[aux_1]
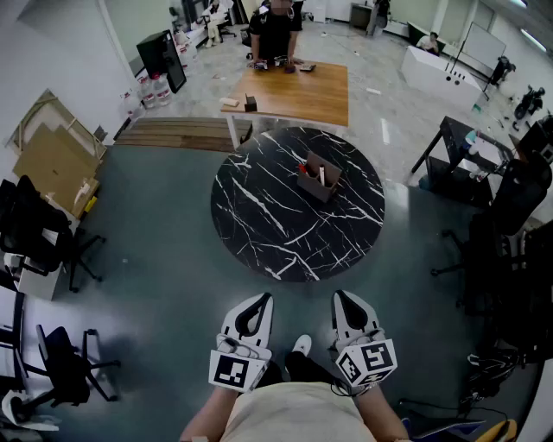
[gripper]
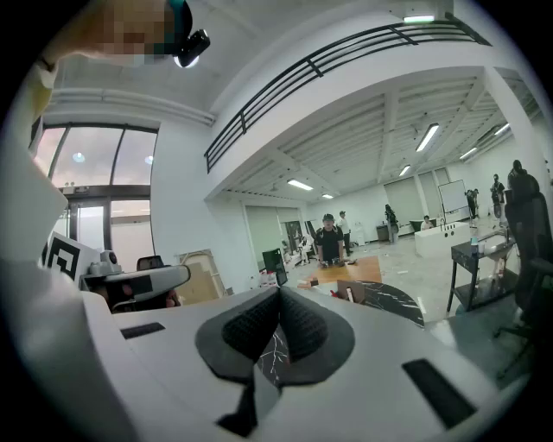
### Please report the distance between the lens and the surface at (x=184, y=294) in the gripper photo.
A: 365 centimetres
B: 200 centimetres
B

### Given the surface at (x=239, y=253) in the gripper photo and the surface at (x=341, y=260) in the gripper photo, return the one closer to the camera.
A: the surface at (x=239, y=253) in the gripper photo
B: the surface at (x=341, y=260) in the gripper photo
B

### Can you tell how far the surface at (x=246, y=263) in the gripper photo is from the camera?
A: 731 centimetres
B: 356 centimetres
B

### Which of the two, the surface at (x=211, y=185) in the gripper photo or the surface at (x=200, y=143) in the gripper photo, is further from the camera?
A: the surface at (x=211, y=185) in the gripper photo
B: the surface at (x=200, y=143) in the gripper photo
B

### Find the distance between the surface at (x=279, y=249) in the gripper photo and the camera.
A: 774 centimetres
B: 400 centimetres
B

